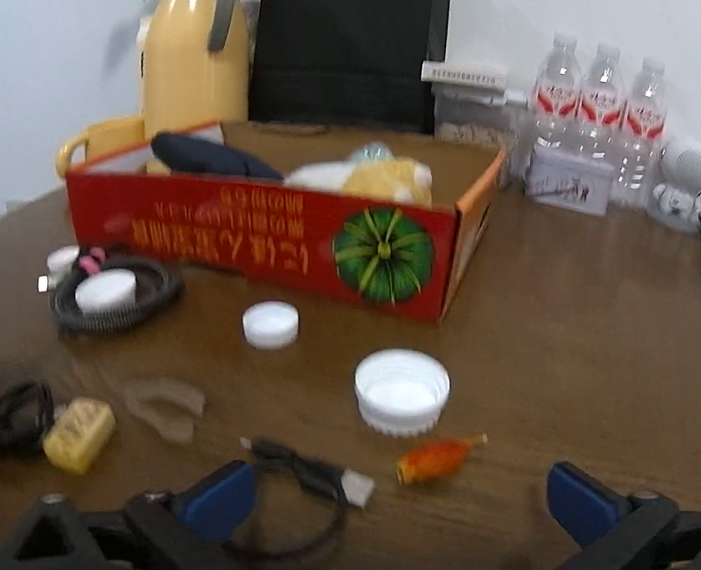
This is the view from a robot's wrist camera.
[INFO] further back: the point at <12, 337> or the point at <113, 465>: The point at <12, 337>.
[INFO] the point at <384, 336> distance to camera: 0.26 metres.
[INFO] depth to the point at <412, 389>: 0.19 metres.
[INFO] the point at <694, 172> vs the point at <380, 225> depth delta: 0.25 metres.
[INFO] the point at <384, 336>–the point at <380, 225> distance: 0.06 metres.
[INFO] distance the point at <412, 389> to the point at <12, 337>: 0.26 metres.
